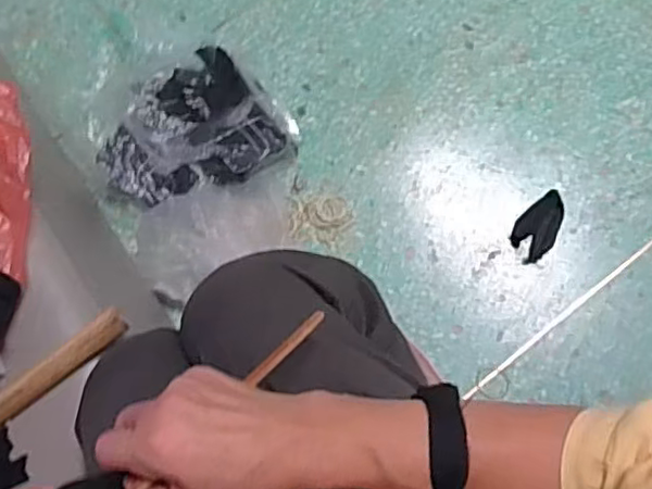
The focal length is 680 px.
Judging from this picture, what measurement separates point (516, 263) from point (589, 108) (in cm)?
27.4

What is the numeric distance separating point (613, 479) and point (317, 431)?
15.3 centimetres

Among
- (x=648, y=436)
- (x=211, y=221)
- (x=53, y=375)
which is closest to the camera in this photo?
(x=648, y=436)

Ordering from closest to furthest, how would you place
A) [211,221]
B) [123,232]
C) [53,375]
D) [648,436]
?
[648,436] → [53,375] → [211,221] → [123,232]

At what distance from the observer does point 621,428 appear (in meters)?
0.362

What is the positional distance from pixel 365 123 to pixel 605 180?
373 millimetres

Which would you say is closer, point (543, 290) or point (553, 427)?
point (553, 427)

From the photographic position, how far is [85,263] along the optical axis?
40.59 inches

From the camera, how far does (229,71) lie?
0.964 m

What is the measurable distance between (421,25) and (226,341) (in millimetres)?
707

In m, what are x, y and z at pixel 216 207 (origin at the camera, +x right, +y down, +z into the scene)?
(-0.152, -0.053, 0.945)

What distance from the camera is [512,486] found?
37.2 cm

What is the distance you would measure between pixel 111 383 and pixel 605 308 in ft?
2.329

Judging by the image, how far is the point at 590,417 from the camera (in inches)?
14.70

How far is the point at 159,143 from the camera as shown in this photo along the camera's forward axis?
0.979 meters

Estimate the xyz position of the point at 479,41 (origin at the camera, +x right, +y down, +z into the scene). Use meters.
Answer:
(0.247, -0.326, 1.071)

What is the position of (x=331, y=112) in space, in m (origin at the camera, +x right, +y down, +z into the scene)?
(0.010, -0.209, 1.062)

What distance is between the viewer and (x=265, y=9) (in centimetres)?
110.8

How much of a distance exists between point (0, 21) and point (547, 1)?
91.2cm

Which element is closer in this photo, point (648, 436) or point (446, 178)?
point (648, 436)

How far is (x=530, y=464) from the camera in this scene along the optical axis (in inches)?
14.55

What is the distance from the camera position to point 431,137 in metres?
1.045
